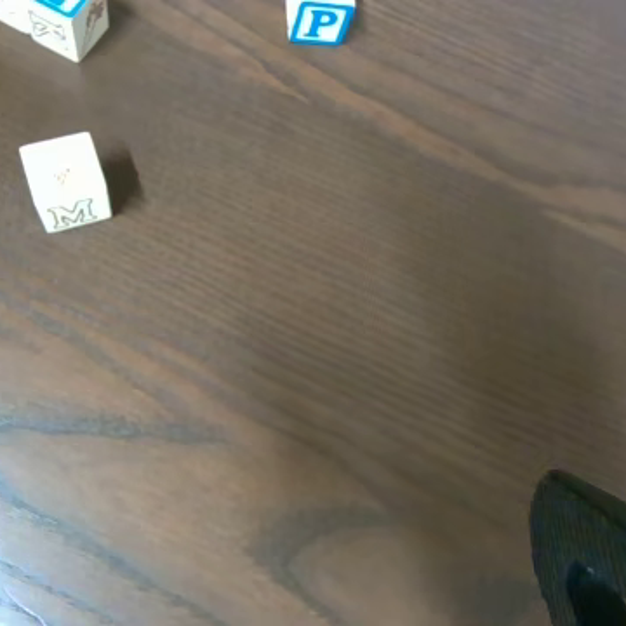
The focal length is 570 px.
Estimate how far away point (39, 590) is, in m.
0.22
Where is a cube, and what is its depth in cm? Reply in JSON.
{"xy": [56, 26], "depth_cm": 27.0}
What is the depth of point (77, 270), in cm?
25.6
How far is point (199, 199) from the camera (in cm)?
27.6
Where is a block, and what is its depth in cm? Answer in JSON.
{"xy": [61, 162], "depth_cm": 23.9}
